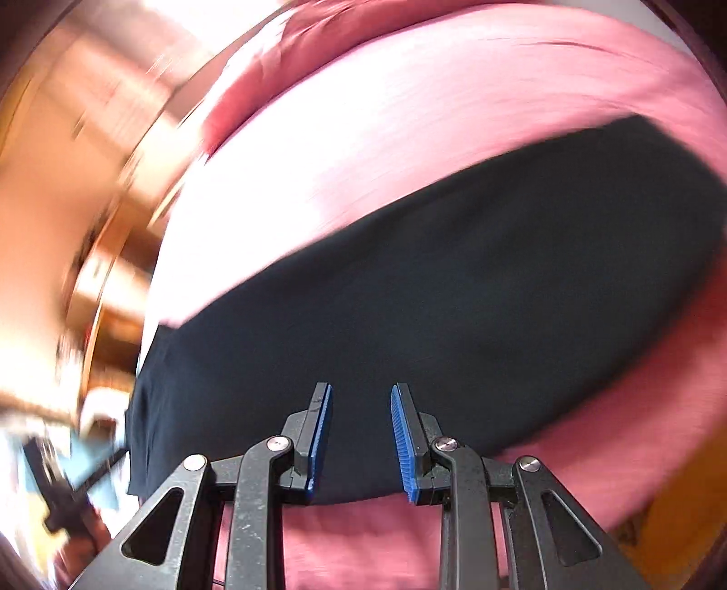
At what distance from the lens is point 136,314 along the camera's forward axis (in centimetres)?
120.1

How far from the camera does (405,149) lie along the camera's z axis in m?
0.235

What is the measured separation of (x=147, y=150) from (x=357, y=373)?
6.601ft

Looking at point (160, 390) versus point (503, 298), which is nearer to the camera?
point (503, 298)

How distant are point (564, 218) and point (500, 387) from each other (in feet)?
0.360

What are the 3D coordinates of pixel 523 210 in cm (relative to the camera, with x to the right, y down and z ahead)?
(10.2, -6.6, 14.5)

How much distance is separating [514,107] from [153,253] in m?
2.557

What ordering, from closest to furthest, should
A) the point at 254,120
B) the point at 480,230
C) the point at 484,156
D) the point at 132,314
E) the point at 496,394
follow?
the point at 496,394, the point at 480,230, the point at 484,156, the point at 254,120, the point at 132,314

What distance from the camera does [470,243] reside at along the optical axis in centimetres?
15.7

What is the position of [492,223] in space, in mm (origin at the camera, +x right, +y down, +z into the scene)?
(82, -58, 153)

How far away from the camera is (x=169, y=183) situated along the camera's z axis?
142.2 centimetres

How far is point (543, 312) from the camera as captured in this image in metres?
0.123

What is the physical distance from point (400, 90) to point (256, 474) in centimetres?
44.4

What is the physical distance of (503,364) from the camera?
0.411ft

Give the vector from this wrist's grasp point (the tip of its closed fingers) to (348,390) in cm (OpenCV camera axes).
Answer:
(-0.8, 0.8, 3.5)

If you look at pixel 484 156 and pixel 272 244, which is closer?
pixel 484 156

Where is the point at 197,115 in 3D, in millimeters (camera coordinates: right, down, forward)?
(-975, -1203, 1139)

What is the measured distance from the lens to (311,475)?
6.8cm

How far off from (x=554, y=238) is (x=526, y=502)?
5.63 inches

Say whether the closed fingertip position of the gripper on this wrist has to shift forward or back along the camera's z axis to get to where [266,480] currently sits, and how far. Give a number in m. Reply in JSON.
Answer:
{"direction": "back", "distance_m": 0.070}

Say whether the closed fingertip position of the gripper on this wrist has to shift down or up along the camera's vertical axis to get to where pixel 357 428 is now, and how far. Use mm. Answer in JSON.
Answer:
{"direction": "down", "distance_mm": 27}

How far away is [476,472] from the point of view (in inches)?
2.40

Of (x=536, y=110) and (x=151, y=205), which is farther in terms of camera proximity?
(x=151, y=205)

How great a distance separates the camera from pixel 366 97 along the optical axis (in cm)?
34.0

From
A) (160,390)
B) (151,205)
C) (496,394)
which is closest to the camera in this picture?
(496,394)

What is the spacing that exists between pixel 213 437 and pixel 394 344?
18.2 centimetres

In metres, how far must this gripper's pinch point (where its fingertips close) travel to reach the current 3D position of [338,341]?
0.058
